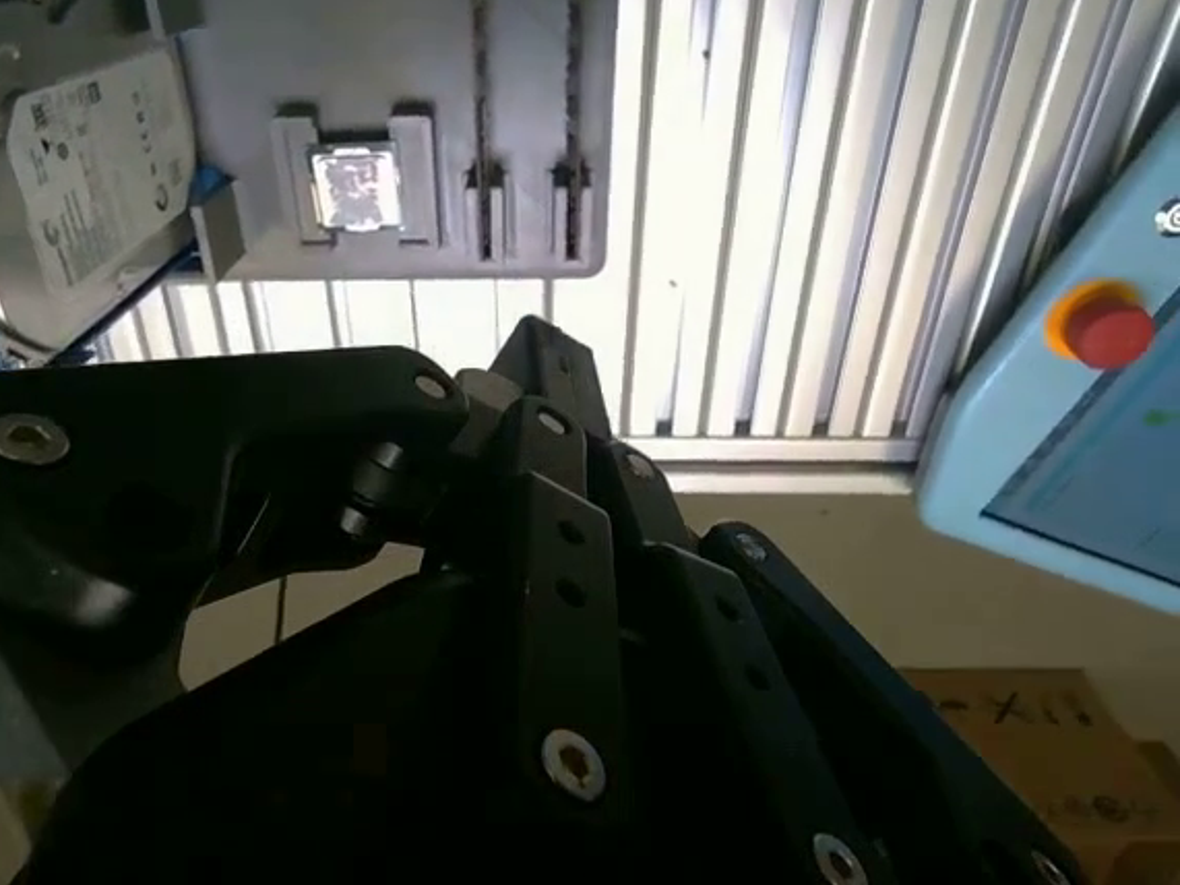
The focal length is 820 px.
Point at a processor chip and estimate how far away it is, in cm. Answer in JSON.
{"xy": [356, 176], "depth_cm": 33.4}
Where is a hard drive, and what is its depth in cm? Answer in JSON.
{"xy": [34, 94], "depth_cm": 23.2}
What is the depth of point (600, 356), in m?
0.396
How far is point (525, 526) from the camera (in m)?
0.088
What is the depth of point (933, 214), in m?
0.355
